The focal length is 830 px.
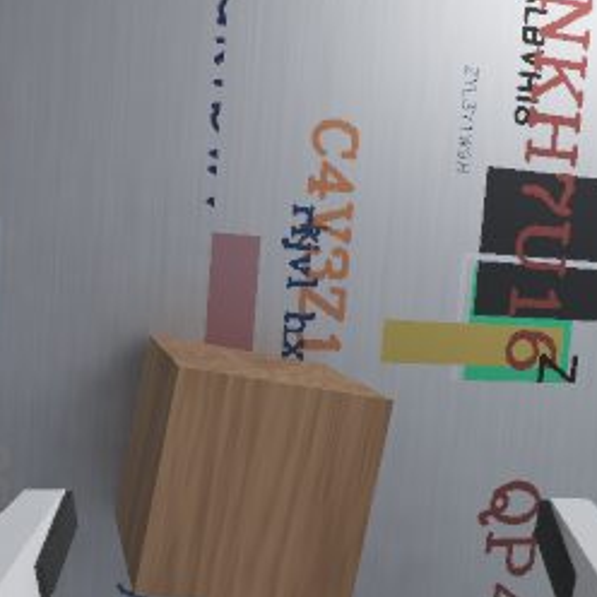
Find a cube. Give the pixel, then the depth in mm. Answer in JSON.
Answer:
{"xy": [249, 477], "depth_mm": 219}

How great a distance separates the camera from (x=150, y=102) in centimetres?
26.2

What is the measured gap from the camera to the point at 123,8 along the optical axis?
257 millimetres

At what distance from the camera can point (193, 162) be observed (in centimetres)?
26.7

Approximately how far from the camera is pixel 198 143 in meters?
0.27

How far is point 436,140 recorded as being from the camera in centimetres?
29.1

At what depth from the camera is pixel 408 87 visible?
0.939ft
